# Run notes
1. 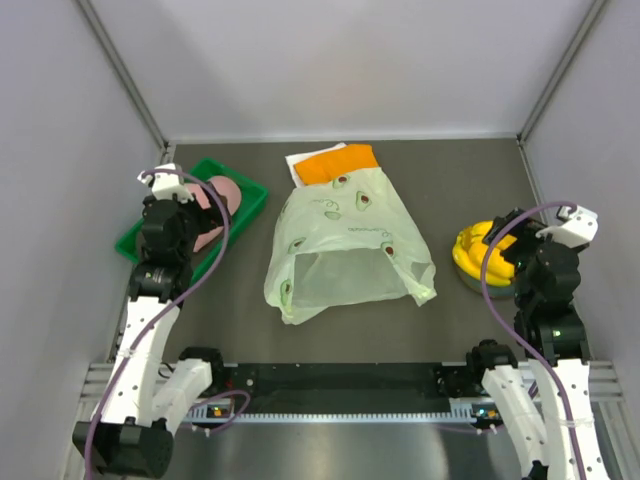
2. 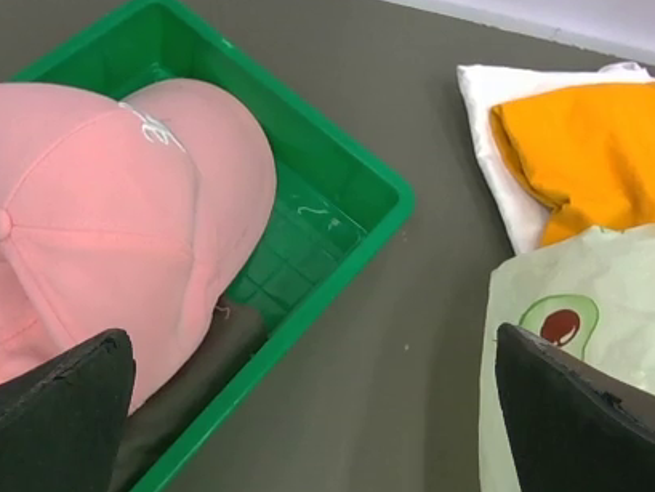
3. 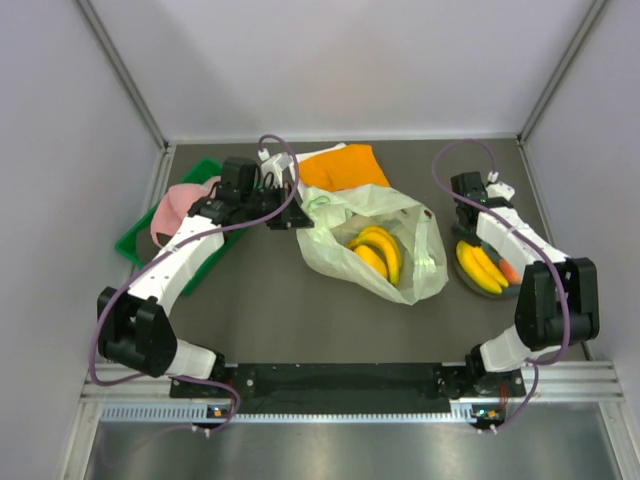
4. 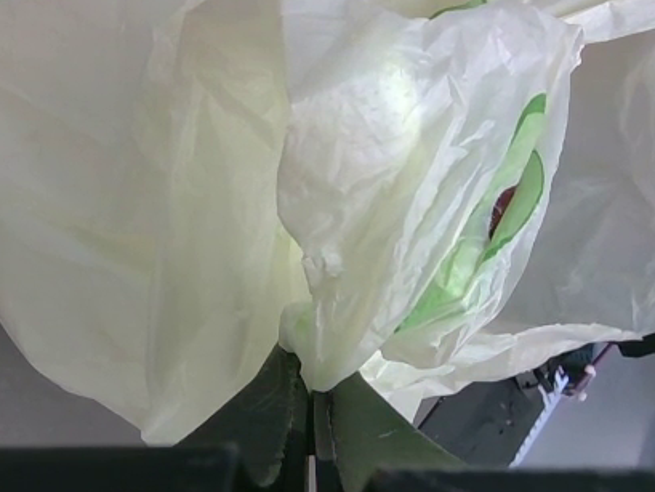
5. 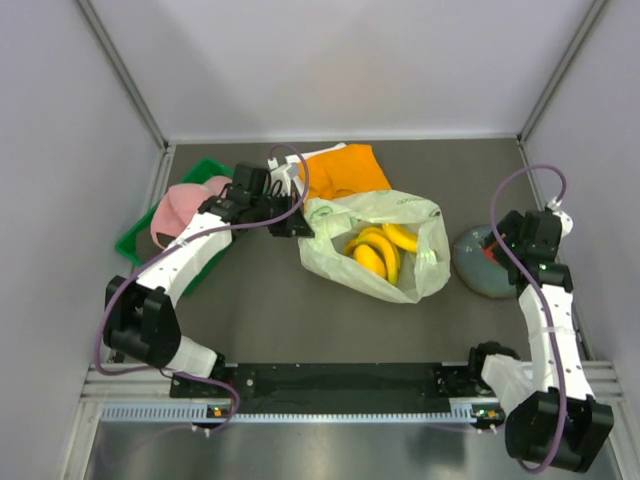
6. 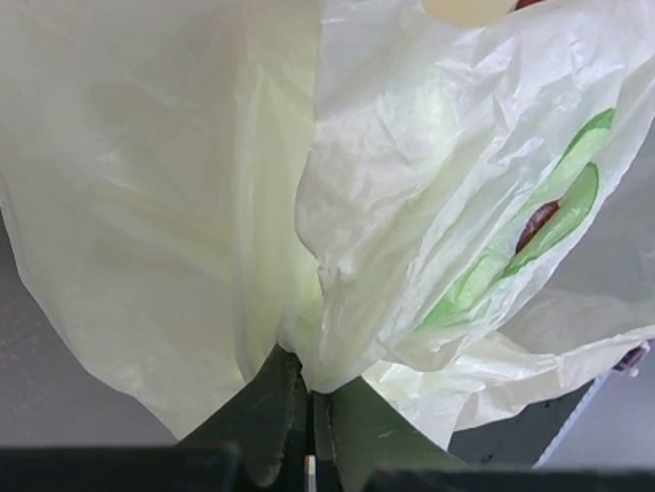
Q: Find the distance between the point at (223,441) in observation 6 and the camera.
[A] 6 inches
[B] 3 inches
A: B
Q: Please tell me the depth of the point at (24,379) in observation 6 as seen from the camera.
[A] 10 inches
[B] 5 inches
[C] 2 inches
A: A
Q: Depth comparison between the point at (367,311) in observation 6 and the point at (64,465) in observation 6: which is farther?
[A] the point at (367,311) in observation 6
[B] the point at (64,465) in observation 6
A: A
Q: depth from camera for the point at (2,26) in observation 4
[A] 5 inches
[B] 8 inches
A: B
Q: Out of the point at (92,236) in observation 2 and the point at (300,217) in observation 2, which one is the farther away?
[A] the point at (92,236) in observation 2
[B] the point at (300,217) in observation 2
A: B
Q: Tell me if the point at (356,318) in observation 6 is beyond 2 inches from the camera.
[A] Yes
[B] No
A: A
